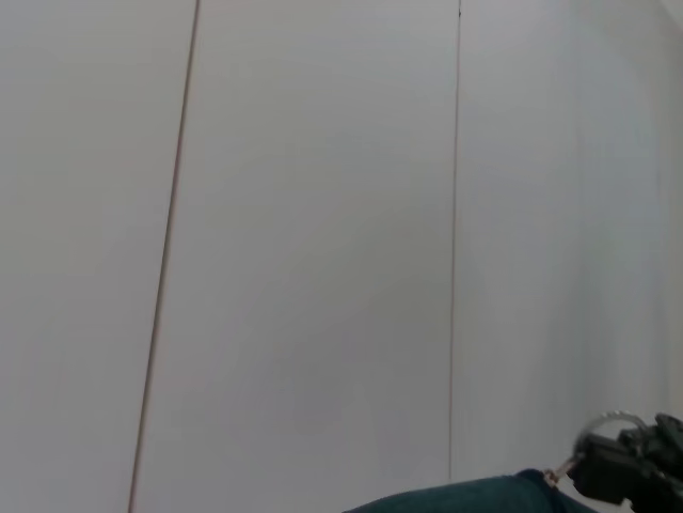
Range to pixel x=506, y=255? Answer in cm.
86.7
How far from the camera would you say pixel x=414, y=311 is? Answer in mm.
708
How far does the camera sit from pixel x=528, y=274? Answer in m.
0.905
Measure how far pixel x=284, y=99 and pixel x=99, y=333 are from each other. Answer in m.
0.277
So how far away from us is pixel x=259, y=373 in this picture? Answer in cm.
54.3
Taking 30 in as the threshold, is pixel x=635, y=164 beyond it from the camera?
Yes.
